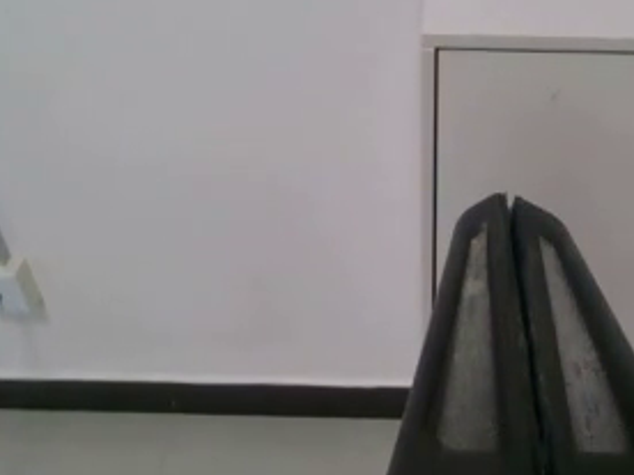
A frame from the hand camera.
farther from lens, pixel (350,320) or pixel (593,191): pixel (350,320)
nearer item, pixel (563,106) vs pixel (56,212): pixel (563,106)
estimated depth of pixel (251,306): 112 centimetres
pixel (125,33) camera range: 88 centimetres
estimated depth of pixel (253,212): 101 centimetres
